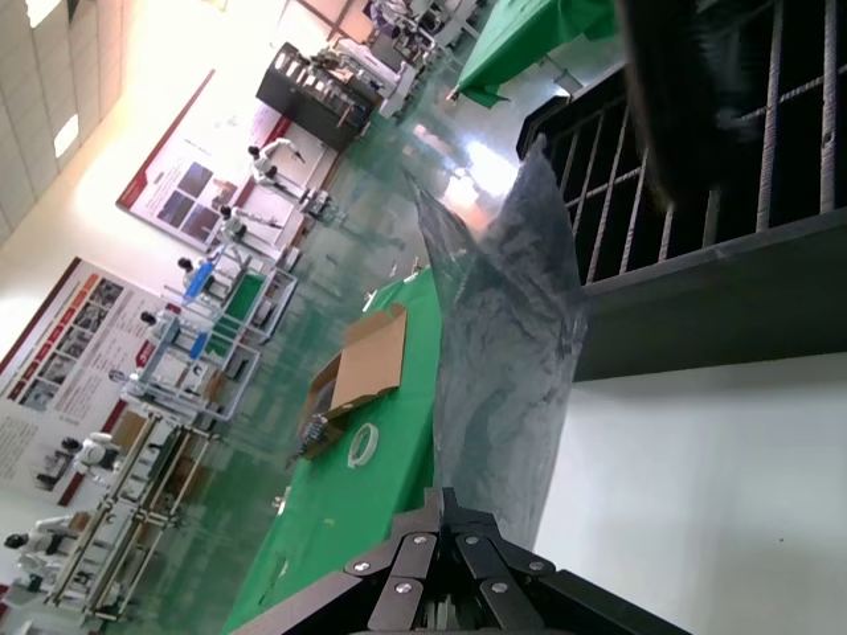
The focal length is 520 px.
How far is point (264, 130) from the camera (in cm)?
765.1
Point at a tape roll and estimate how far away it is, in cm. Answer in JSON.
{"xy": [357, 459], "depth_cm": 105.3}
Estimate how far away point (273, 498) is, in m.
3.969
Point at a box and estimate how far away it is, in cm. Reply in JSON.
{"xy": [365, 369], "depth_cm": 117.4}
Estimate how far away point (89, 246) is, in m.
6.802
